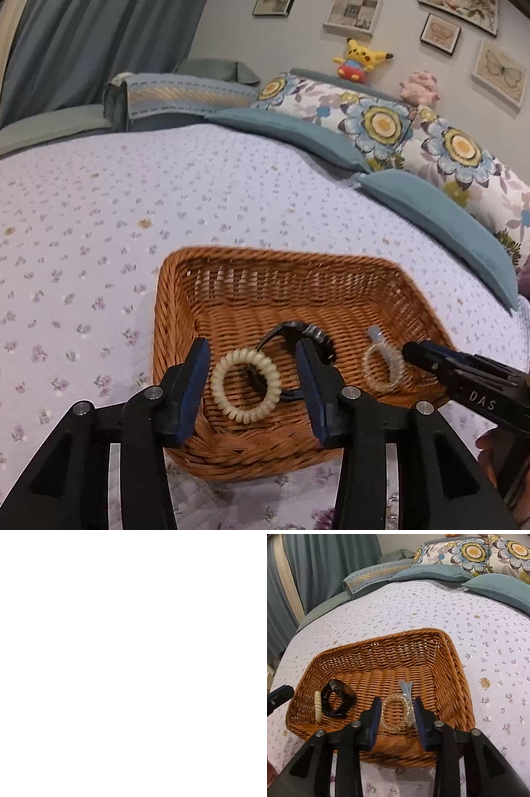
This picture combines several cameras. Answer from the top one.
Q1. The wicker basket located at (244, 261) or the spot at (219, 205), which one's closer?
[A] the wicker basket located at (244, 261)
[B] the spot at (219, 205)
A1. A

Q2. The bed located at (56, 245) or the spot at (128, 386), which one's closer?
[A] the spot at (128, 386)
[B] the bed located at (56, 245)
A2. A

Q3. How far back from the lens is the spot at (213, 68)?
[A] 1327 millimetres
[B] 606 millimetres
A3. A

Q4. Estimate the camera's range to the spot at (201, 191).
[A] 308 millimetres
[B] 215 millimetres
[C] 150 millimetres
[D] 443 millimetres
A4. D

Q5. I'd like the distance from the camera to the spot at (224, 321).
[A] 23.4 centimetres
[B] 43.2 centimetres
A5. A

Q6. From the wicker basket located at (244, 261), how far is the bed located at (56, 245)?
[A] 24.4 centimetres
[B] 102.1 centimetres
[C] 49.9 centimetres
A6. A

